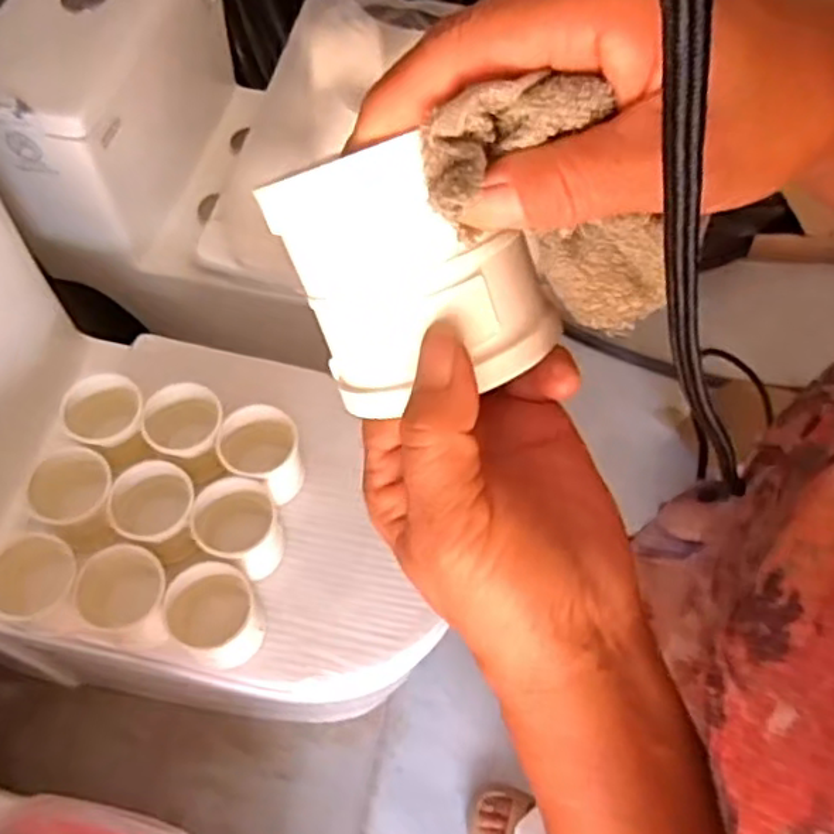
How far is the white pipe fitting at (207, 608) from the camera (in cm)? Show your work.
Edges: (213, 561), (213, 666)
Physical size ≈ 10.0 cm
Apparent size = 666 - 561 = 105 px
Focal length ≈ 820 px
Depth = focal length × physical size / apparent size = 820 × 10.0 / 105 = 78.1 cm
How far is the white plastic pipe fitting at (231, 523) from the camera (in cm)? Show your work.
Edges: (252, 480), (252, 580)
Physical size ≈ 10.2 cm
Apparent size = 580 - 480 = 100 px
Depth = focal length × physical size / apparent size = 820 × 10.2 / 100 = 83.6 cm
